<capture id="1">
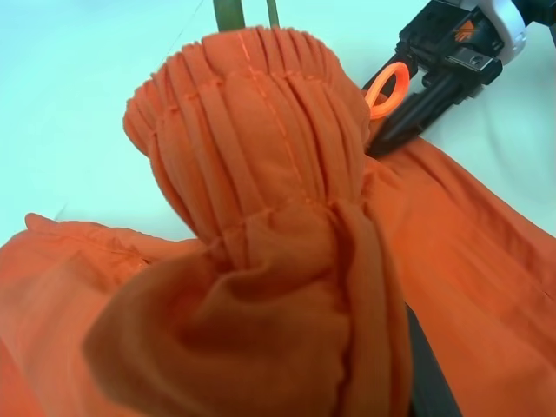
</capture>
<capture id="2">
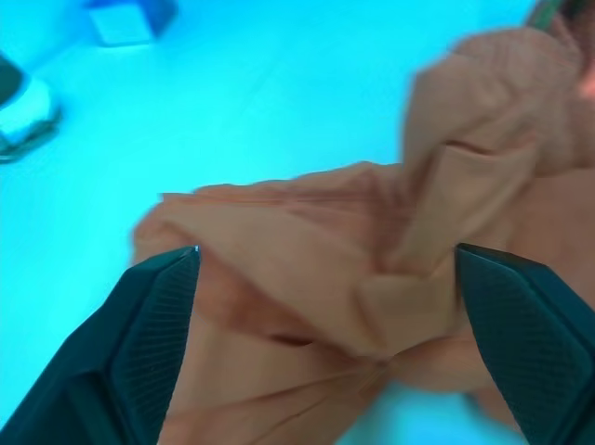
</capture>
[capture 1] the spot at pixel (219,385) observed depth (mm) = 76
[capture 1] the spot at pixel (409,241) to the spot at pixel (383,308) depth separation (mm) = 106
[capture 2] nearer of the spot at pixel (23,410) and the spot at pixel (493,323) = spot at pixel (23,410)
